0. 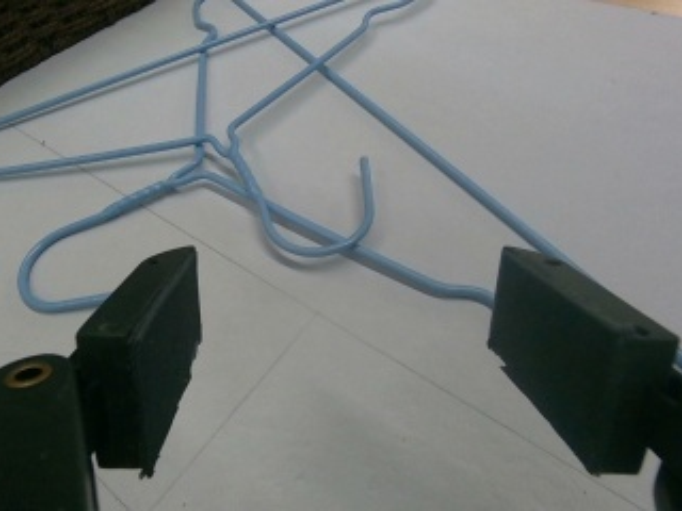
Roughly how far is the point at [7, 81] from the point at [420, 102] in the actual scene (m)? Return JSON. {"answer_m": 0.277}
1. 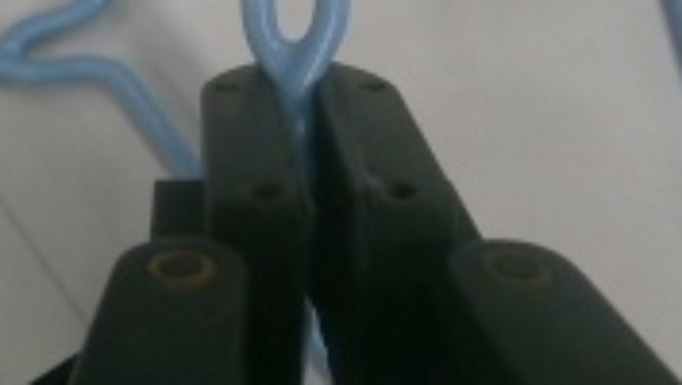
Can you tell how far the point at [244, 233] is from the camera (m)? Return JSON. {"answer_m": 0.075}
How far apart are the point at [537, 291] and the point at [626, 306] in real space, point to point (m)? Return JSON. {"answer_m": 0.093}
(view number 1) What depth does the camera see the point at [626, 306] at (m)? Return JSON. {"answer_m": 0.158}
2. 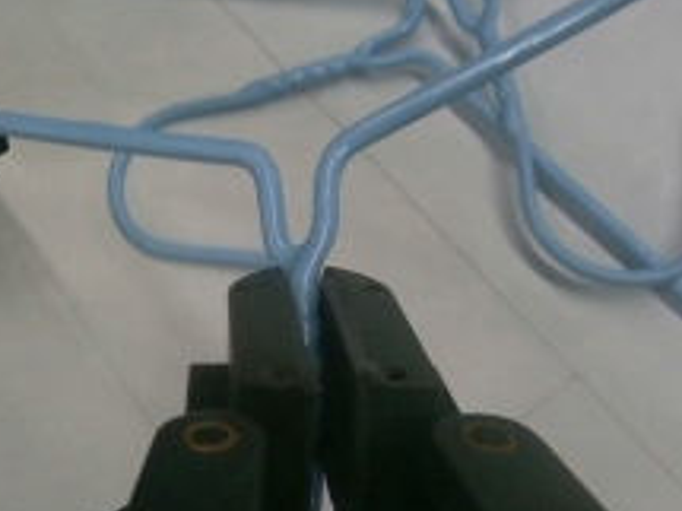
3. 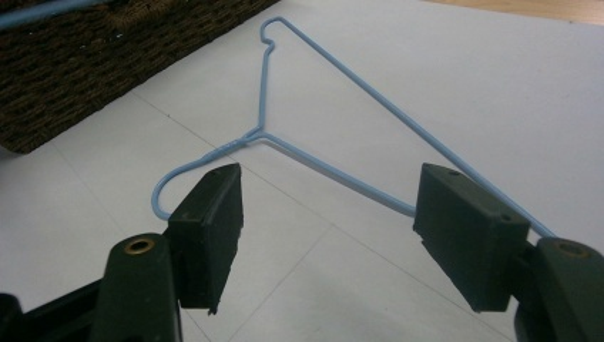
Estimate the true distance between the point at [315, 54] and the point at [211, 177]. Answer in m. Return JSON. {"answer_m": 0.265}
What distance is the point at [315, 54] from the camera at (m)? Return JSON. {"answer_m": 0.324}
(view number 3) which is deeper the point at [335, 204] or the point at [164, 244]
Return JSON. {"answer": "point at [335, 204]"}
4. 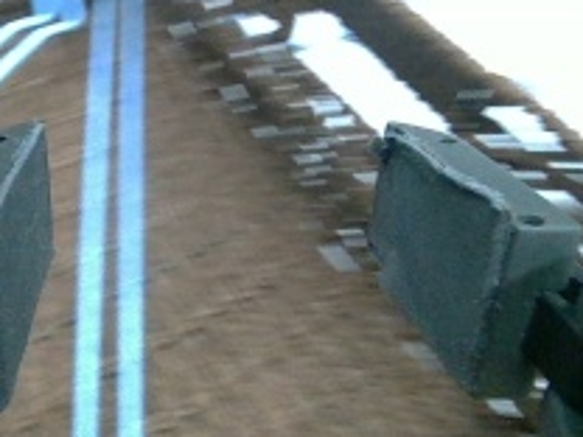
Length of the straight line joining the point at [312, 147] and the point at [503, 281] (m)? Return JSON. {"answer_m": 0.187}
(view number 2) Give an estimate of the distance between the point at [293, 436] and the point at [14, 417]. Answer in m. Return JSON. {"answer_m": 0.130}
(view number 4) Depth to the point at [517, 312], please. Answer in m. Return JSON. {"answer_m": 0.088}
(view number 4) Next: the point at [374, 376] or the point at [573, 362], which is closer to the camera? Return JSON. {"answer": "point at [573, 362]"}
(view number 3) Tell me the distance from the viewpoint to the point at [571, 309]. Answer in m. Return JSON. {"answer_m": 0.050}
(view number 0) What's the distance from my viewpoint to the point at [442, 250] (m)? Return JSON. {"answer_m": 0.200}
